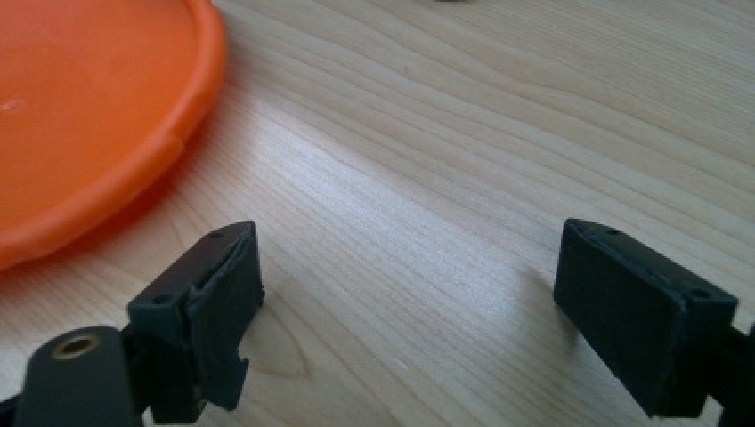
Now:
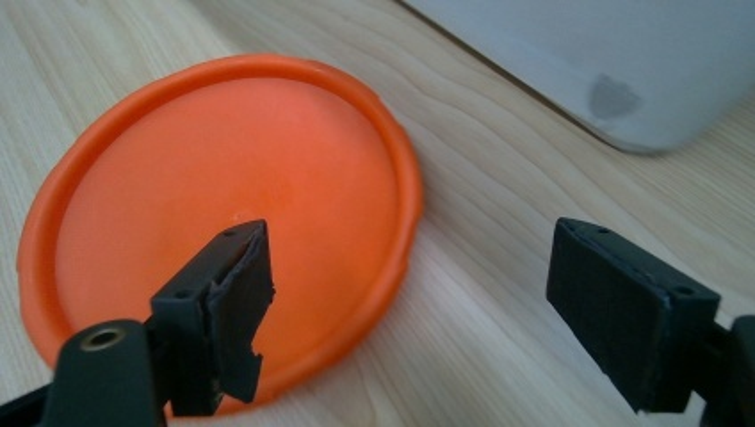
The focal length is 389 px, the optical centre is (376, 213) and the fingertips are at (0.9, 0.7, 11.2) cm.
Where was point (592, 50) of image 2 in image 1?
out of view
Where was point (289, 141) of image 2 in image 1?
[89, 23]
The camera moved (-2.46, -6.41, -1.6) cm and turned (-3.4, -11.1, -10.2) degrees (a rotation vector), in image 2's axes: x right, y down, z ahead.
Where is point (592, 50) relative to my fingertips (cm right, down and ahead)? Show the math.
In image 1: out of view, so can't triangulate
Depth by eye ≈ 14.0 cm
Right of the camera = (x − centre x) × depth / focal length = (592 − 376) × 14.0 / 389 = 7.8 cm
Down from the camera = (y − centre y) × depth / focal length = (50 − 213) × 14.0 / 389 = -5.9 cm
From the fingertips = (right, down, depth) − fingertips = (7.8, -5.9, 14.0) − (0.9, 0.7, 11.2) = (6.9, -6.6, 2.8) cm
Between the fingers? no
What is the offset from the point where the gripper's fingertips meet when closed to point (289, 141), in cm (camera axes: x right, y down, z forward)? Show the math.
In image 1: (89, 23)
Lens distortion: small
With the camera's turn undone = (89, 23) rotated by (3.4, 11.1, 10.2) degrees = (220, -23)
Disparity in y = -23 − 141 = -164 px
Pixels from centre = -23 − 213 = -236 px
Depth = (focal length × move down − pixels from centre × move ahead) / disparity = (389 × (-6.41) − (-236) × (-1.6)) / (-164) = (-2493.49 − 377.6) / (-164) = -2871.09 / (-164) = 17.5 cm
Right of the camera = (x − centre x) × depth / focal length = (289 − 376) × 17.5 / 389 = -3.9 cm
Down from the camera = (y − centre y) × depth / focal length = (141 − 213) × 17.5 / 389 = -3.2 cm
From the fingertips = (right, down, depth) − fingertips = (-3.9, -3.2, 17.5) − (0.9, 0.7, 11.2) = (-4.8, -3.9, 6.3) cm
Between the fingers? no
